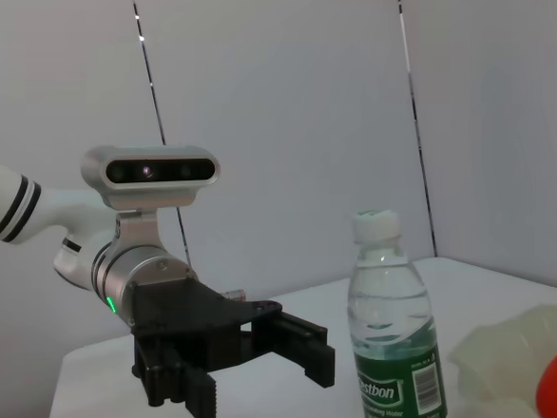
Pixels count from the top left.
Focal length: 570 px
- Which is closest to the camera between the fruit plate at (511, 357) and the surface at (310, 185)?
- The fruit plate at (511, 357).
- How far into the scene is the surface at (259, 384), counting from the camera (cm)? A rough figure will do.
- Its depth is about 59 centimeters.
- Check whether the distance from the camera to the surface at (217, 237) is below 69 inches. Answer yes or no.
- yes
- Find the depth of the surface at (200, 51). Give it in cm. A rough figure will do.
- 84 centimeters from the camera.
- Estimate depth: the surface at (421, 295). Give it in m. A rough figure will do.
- Around 0.40 meters.
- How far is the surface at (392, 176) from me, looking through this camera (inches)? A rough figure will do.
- Looks like 37 inches.
